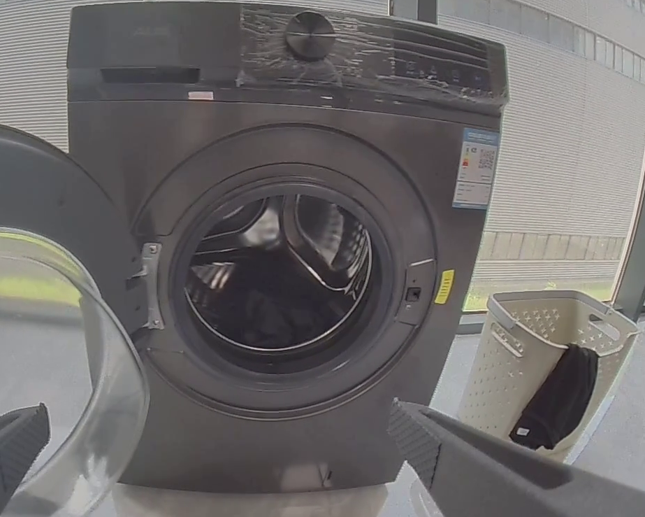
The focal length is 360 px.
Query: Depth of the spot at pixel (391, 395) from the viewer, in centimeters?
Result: 63
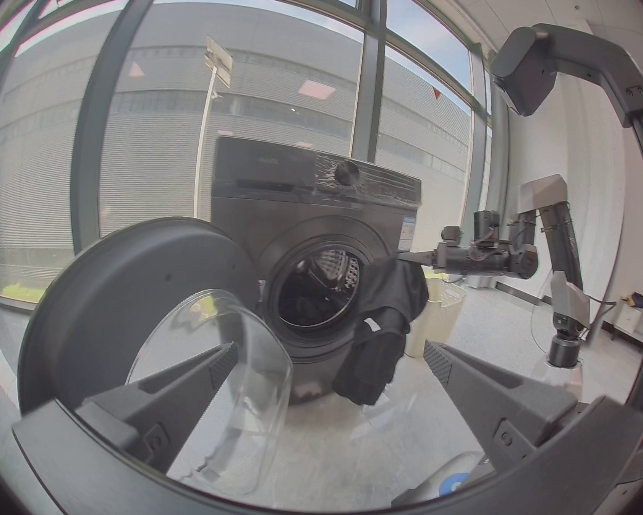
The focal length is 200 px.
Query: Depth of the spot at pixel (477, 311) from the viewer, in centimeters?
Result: 144
